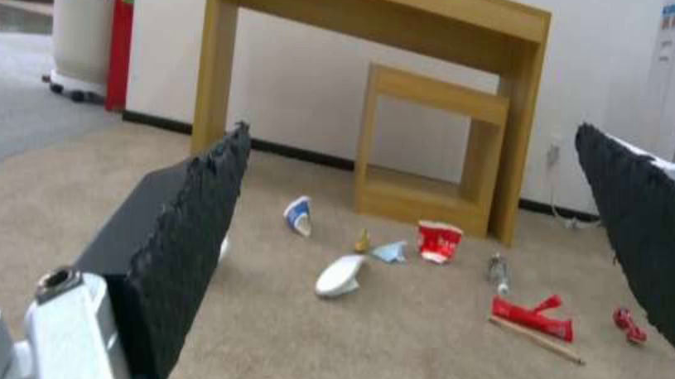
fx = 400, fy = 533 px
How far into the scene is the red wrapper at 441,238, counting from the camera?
137.6 cm
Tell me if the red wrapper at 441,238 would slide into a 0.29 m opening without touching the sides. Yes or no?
Yes
